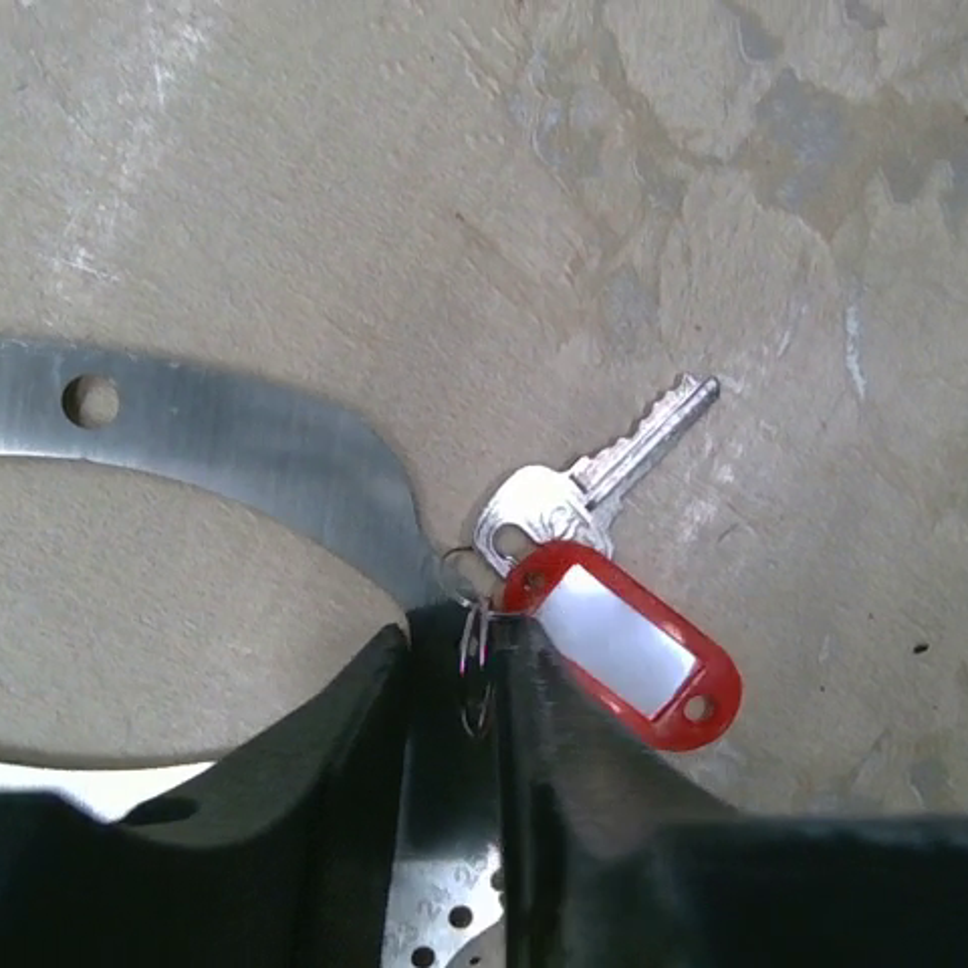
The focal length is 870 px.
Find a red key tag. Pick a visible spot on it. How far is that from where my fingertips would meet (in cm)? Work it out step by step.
Where the fingertips would meet: pixel (462, 634), depth ≈ 14.8 cm
Red key tag: pixel (654, 666), depth ≈ 15.7 cm
Ahead = object depth − fingertip depth = 15.7 − 14.8 = 0.9 cm
Right of the fingertips ≈ 3.4 cm
Down from the fingertips ≈ 0.7 cm
Total distance = √(ahead² + right² + down²) = √(0.9² + 3.4² + 0.7²) = 3.6 cm
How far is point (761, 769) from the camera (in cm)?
16.2
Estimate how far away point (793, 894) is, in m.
0.03
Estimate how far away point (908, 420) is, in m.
0.16
